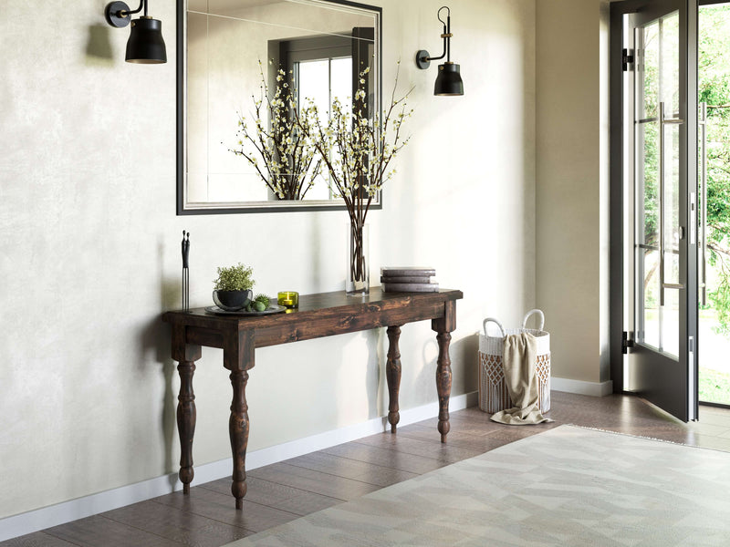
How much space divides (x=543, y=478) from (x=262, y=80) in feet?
7.21

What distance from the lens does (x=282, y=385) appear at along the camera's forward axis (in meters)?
4.15

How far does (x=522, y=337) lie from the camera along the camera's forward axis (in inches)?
196

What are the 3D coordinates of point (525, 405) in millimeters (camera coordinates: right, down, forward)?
(908, 748, 4938)

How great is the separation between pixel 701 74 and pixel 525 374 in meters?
3.32

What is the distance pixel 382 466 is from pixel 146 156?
5.79ft

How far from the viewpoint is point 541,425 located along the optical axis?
15.8 ft

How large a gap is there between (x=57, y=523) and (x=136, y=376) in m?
0.63

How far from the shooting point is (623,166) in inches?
219

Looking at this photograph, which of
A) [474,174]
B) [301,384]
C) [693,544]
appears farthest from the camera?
[474,174]

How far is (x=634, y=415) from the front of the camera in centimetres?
505

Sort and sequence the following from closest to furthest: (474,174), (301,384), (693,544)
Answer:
(693,544)
(301,384)
(474,174)

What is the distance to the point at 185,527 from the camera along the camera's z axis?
3271 mm

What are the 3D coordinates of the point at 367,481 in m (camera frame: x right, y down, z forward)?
(0.01, 0.92, 3.83)

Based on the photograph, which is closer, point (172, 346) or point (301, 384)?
point (172, 346)

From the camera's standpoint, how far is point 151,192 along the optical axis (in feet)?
11.7

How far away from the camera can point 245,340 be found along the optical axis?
3.36m

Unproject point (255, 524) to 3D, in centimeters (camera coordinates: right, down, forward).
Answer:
(-41, 95, 331)

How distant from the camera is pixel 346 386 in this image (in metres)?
4.50

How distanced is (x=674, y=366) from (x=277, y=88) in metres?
2.68

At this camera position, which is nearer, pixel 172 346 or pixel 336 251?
pixel 172 346

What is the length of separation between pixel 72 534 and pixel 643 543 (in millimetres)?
2062

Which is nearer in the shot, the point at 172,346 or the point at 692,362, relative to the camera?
the point at 172,346
